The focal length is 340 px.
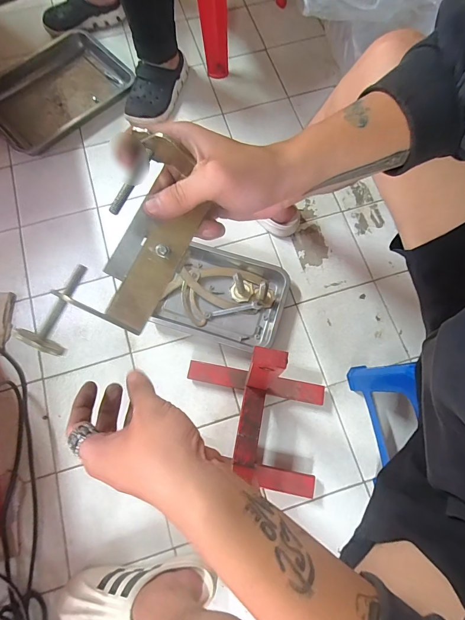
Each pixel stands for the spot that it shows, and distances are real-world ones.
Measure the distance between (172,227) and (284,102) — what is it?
976 millimetres

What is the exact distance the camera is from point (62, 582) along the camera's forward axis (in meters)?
0.685

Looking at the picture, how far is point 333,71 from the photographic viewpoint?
1.082 meters

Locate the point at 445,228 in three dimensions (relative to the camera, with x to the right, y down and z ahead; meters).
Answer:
(0.239, -0.092, 0.383)

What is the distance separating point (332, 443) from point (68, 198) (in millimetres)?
935

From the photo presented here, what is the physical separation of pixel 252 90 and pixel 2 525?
4.313ft

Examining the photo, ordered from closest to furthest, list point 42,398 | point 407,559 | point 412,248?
point 407,559, point 412,248, point 42,398

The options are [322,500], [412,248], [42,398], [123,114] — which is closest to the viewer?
[412,248]

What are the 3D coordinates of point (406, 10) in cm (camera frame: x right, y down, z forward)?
(44.5, -76.5, 86.8)

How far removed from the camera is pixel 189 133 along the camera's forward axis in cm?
24.8

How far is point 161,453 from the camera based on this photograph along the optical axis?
0.213 m

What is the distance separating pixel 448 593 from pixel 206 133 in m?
0.399

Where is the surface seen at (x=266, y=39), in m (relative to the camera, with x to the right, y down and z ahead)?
(0.113, -0.900, 1.134)

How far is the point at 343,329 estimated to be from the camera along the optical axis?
80.5 centimetres

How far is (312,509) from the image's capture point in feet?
2.238

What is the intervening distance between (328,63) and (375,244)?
65.0 centimetres

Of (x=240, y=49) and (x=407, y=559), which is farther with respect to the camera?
(x=240, y=49)

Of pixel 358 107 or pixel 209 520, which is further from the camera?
pixel 358 107

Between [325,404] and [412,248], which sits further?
[325,404]

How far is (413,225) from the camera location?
40.8 centimetres

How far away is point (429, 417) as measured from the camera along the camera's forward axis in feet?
1.197

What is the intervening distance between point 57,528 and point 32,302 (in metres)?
0.515

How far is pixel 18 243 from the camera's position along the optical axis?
93.0cm
